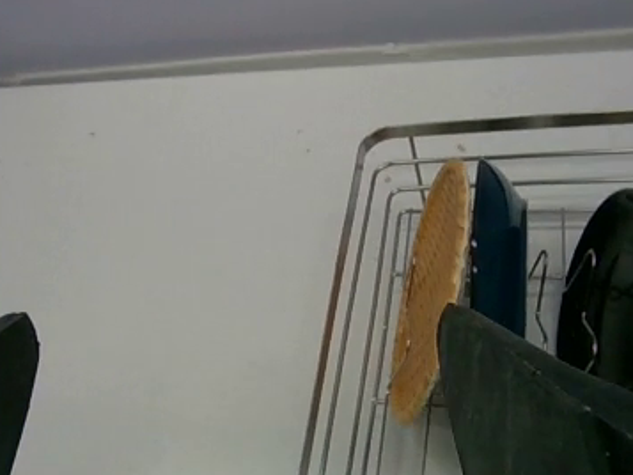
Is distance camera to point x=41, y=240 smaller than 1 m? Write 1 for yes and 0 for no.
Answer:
1
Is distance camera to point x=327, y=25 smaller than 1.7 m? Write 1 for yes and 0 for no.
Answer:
1
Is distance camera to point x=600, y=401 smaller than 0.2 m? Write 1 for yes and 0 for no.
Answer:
1
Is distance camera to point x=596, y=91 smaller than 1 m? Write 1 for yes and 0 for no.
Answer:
1
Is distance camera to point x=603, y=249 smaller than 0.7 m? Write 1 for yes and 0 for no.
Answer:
1
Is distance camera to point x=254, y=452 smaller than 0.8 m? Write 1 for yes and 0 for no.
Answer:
1
